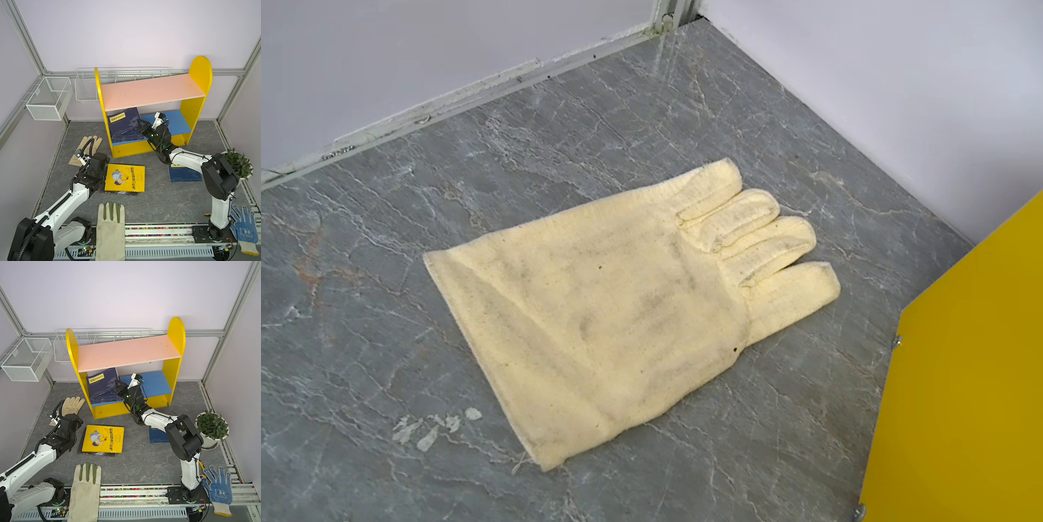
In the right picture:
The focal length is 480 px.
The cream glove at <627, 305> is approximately 13.6 cm in width.
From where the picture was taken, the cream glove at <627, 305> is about 29.0 cm away.
